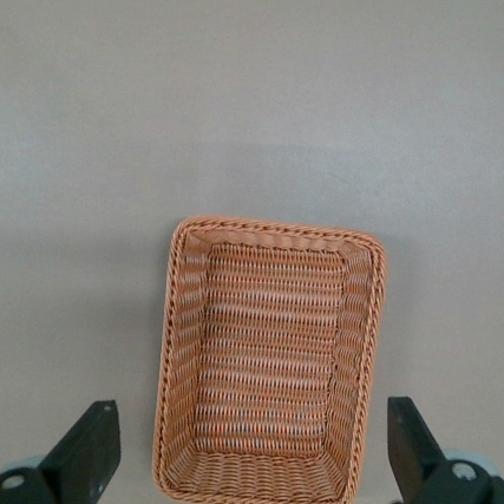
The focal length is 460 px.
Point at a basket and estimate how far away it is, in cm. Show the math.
Position in the image: (274, 303)
Opposite edges: (162, 355), (371, 376)
Span in the image = √((371 - 162)² + (376 - 355)²) = 210 px
Real span ≈ 24.0 cm
Depth = focal length · real span / span in the image = 460 · 24.0 / 210 = 52.6 cm
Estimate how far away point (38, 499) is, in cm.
9.6
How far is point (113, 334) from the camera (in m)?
0.576
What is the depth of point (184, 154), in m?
0.559
